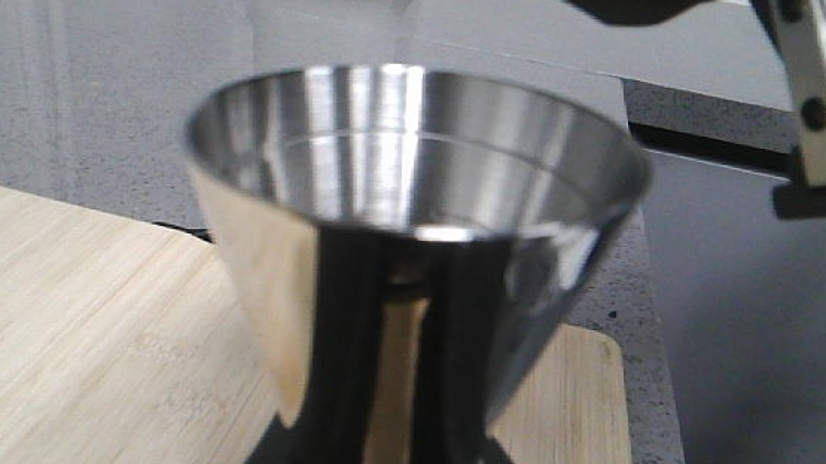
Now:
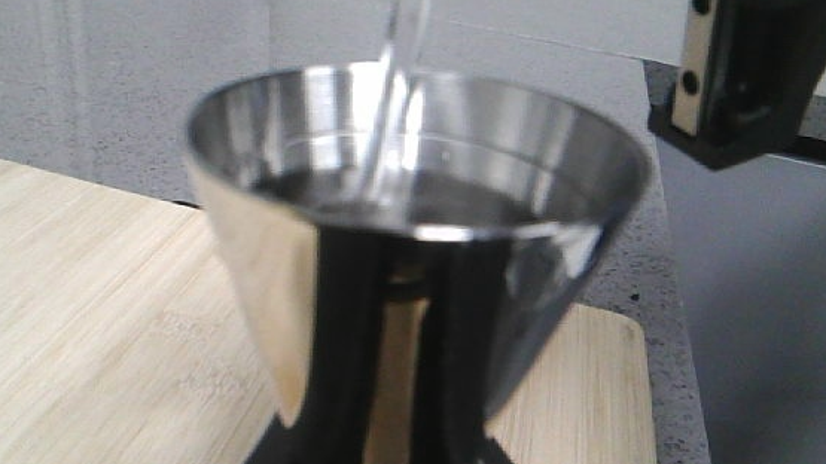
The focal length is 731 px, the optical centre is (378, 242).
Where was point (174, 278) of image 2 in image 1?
[155, 300]
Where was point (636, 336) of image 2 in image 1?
[613, 354]
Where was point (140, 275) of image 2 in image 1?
[120, 298]
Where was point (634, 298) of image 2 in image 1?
[612, 315]
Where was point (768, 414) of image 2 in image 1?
[750, 427]
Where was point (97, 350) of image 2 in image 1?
[76, 373]
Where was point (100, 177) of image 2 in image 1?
[81, 198]
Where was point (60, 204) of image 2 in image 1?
[40, 226]
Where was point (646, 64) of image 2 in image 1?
[625, 83]
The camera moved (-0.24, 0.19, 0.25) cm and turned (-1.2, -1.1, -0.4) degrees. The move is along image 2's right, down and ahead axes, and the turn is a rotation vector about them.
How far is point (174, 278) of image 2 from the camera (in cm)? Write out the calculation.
In image 1: (155, 300)
Lens distortion: small
Without the rotation = (155, 300) rotated by (1.2, 1.1, 0.4) degrees = (170, 283)
Shift in y = 283 − 278 = 5 px, too small to triangulate
Depth by eye ≈ 26.1 cm
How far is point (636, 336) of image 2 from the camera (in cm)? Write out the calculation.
In image 1: (613, 354)
Lens distortion: small
Without the rotation = (613, 354) rotated by (1.2, 1.1, 0.4) degrees = (627, 341)
Shift in x = 627 − 636 = -9 px, too small to triangulate
Depth by eye ≈ 26.3 cm
